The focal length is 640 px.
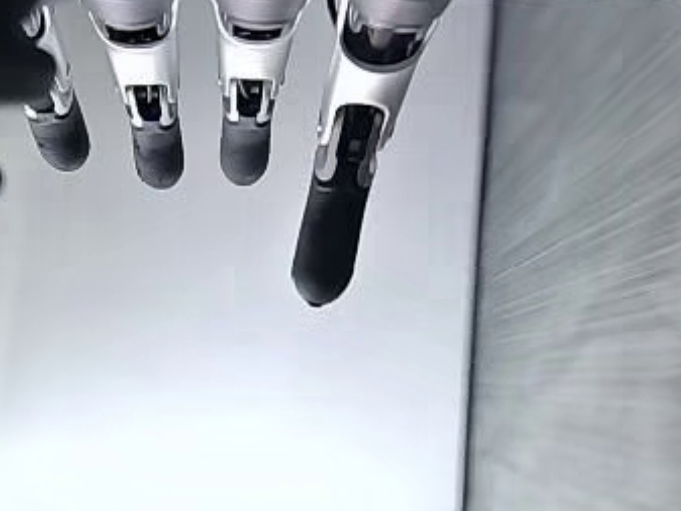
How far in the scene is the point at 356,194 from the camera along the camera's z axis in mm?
150

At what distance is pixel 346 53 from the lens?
10.9 centimetres

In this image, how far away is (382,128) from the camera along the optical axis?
132 millimetres

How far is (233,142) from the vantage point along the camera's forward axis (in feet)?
0.56
